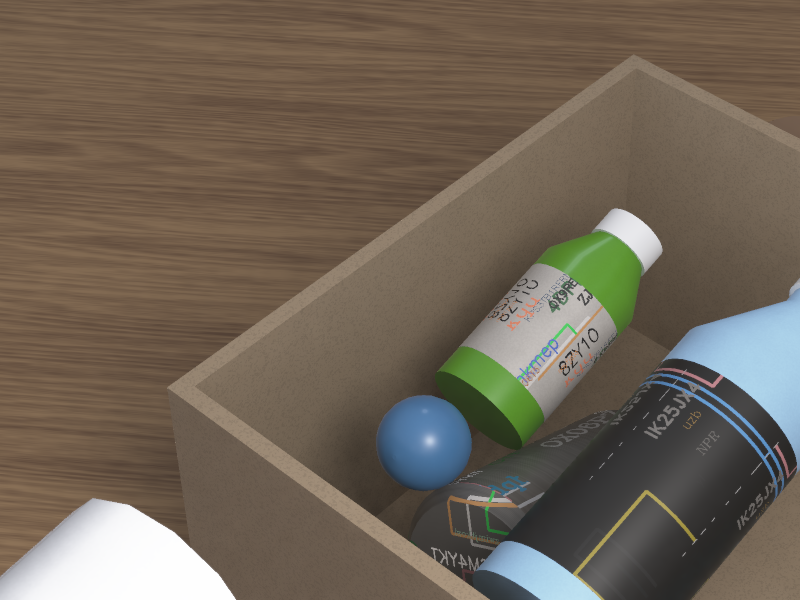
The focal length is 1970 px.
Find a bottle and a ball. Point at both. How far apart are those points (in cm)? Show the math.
Bottle: pixel (549, 330), depth: about 83.8 cm
Ball: pixel (423, 443), depth: about 79.8 cm
Offset in the image plane: about 7.1 cm
Depth offset = 83.8 - 79.8 = 4.0 cm
Total distance = sqrt(offset in the image plane^2 + depth offset^2) = sqrt(7.1^2 + 4.0^2) = 8.1 cm
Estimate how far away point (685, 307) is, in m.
1.007
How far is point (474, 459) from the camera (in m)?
0.982
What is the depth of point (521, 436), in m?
0.836
